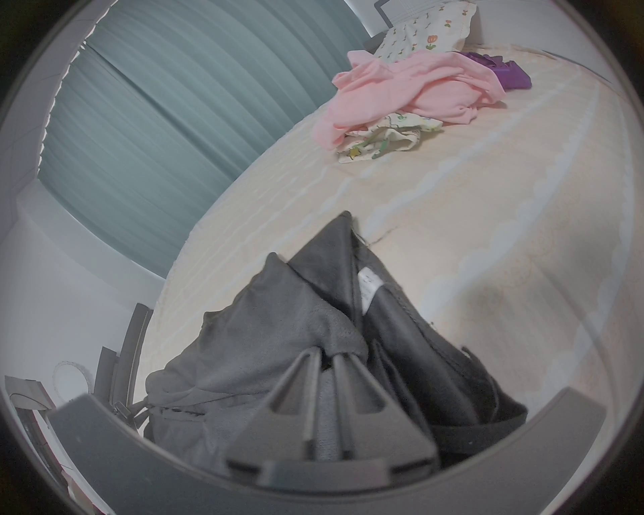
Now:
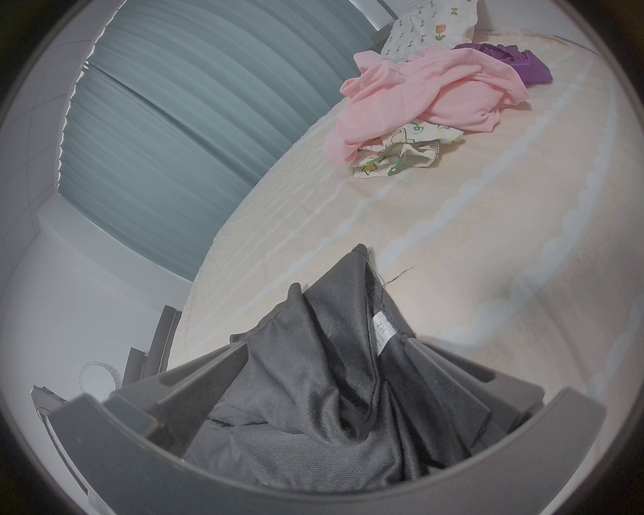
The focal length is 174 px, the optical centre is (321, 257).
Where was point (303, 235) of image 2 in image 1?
[286, 215]
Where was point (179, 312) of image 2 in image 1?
[151, 310]
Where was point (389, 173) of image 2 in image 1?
[373, 157]
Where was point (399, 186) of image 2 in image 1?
[382, 166]
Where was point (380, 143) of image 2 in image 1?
[366, 129]
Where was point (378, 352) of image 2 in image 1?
[364, 306]
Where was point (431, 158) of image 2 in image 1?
[412, 141]
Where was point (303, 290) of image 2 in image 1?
[284, 259]
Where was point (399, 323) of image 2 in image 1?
[385, 276]
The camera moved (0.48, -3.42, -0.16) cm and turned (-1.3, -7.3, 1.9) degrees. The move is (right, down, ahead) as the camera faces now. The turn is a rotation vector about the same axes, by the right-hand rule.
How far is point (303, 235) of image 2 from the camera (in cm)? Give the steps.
Match in image 1: (286, 215)
Lens distortion: small
Without the rotation = (286, 215) rotated by (1.3, 7.3, -1.9) degrees = (307, 212)
Disparity in y = 212 - 235 = -23 px
Pixels from centre = 212 - 257 = -45 px
Depth = (focal length × move down - pixels from centre × move ahead) / disparity = (174 × (-3.42) - (-45) × (-0.16)) / (-23) = (-595.08 - 7.2) / (-23) = -602.28 / (-23) = 26.2 cm
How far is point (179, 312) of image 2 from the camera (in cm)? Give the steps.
Match in image 1: (151, 310)
Lens distortion: too large to triangulate
Depth by eye ≈ 174.3 cm
